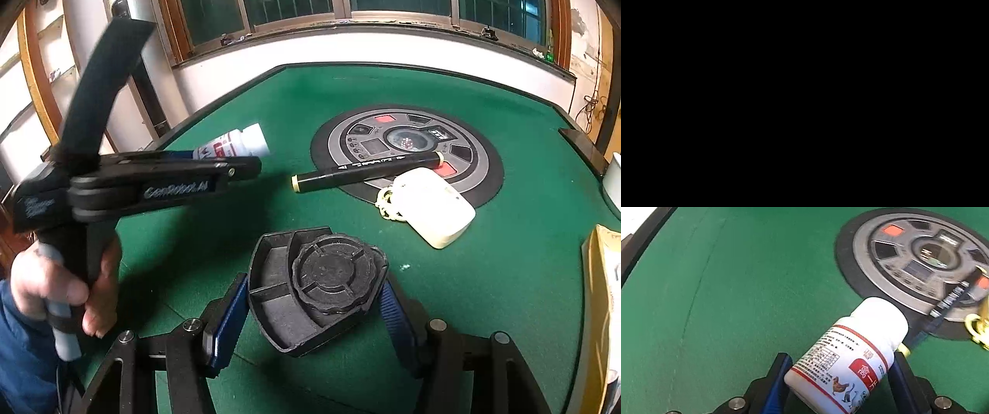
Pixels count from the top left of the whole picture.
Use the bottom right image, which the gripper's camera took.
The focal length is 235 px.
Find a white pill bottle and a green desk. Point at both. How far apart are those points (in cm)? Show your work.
White pill bottle: at (849, 365), depth ≈ 9.1 cm
Green desk: at (737, 275), depth ≈ 21.7 cm
Offset in the image plane ≈ 11.6 cm
Depth offset = 21.7 − 9.1 = 12.6 cm
Total distance = √(offset in the image plane² + depth offset²) = √(11.6² + 12.6²) = 17.1 cm
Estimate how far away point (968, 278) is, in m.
0.204
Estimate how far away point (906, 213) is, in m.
0.316
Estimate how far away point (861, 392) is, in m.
0.090
